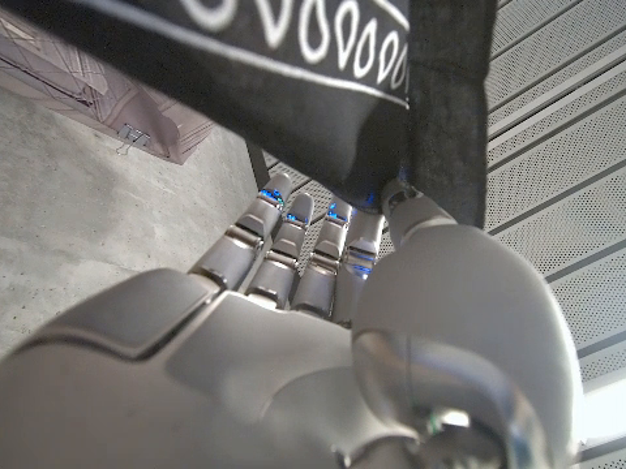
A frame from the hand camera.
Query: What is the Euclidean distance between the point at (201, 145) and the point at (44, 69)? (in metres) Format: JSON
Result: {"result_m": 0.651}
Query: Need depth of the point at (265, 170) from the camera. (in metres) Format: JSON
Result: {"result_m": 1.484}
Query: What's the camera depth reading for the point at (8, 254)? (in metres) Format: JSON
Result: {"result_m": 0.508}
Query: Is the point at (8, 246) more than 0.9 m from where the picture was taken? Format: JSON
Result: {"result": false}
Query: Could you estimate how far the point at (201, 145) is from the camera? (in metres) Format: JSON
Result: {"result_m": 1.189}
